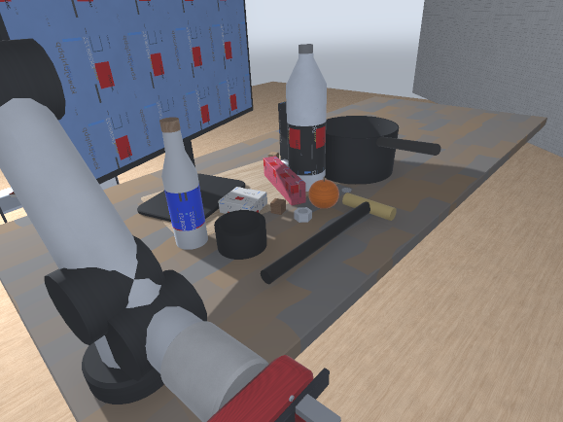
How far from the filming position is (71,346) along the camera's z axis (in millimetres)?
472

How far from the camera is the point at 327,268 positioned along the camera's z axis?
595 millimetres

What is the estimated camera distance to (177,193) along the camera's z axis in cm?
60.2

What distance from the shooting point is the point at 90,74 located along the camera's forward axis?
0.548 metres

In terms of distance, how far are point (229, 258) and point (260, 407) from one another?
36.7 centimetres

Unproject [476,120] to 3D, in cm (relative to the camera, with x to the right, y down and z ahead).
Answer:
(69.7, -32.5, 130.1)

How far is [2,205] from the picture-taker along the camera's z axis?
1.611 m

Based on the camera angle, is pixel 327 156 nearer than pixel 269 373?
No

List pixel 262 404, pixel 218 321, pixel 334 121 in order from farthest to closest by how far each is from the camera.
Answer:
pixel 334 121 → pixel 218 321 → pixel 262 404

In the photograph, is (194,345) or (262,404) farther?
(194,345)

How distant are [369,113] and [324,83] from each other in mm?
750

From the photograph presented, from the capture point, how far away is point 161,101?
0.690m

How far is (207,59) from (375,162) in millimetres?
445

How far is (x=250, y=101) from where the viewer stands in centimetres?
98.2

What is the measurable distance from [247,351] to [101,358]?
0.656 ft

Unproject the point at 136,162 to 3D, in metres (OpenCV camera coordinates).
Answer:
(-0.267, -0.089, 0.661)

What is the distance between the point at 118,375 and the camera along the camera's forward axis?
0.391m
